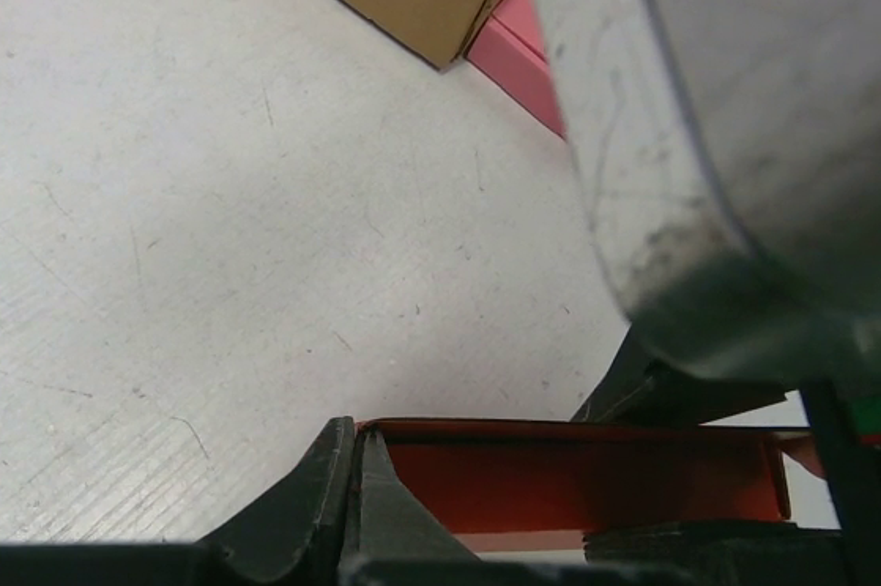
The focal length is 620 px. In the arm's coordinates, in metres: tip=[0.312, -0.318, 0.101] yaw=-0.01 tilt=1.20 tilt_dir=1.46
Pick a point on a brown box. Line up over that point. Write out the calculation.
Brown box: pixel (434, 16)
Spot straight below the gripper: (304, 480)
Offset right in the image: about 0.043 m
Offset up in the image: about 0.205 m
Image right, in the arm's axes = (cos(yaw), sin(yaw)) = (cos(-0.01), sin(-0.01)) = (1.000, -0.010)
Image up, in the arm's axes = (-sin(yaw), cos(yaw)) = (0.010, 1.000)
Move = offset right * image right + offset up * image up = 0.043 * (1.000, -0.010) + 0.205 * (0.010, 1.000) = (0.045, 0.205) m
Target = tip + move = (0.312, -0.318) + (0.045, 0.205) = (0.357, -0.113) m
Length of the move = sqrt(0.045^2 + 0.205^2) = 0.210 m
Already lined up (within 0.02 m)? 0.210 >= 0.02, so no
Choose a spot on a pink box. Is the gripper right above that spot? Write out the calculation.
Pink box: pixel (508, 51)
Spot straight below the gripper: (304, 480)
Offset right in the image: about 0.081 m
Offset up in the image: about 0.200 m
Image right, in the arm's axes = (cos(yaw), sin(yaw)) = (cos(-0.01), sin(-0.01)) = (1.000, -0.010)
Image up, in the arm's axes = (-sin(yaw), cos(yaw)) = (0.010, 1.000)
Move = offset right * image right + offset up * image up = 0.081 * (1.000, -0.010) + 0.200 * (0.010, 1.000) = (0.083, 0.199) m
Target = tip + move = (0.312, -0.318) + (0.083, 0.199) = (0.395, -0.119) m
Length of the move = sqrt(0.083^2 + 0.199^2) = 0.216 m
Lined up (within 0.02 m)? 0.216 >= 0.02, so no
